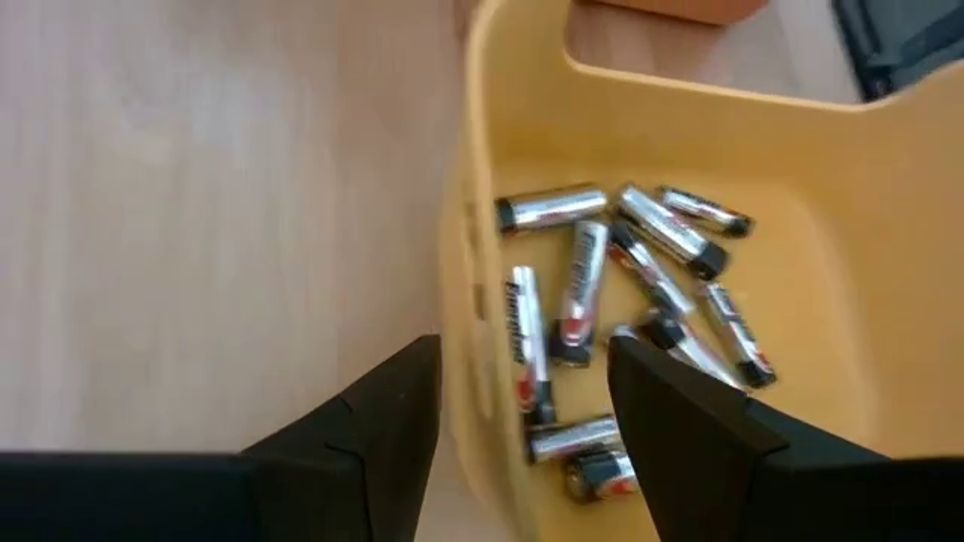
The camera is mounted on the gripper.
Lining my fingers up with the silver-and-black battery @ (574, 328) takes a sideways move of 20 mm to the right.
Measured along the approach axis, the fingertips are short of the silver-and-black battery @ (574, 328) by 56 mm.
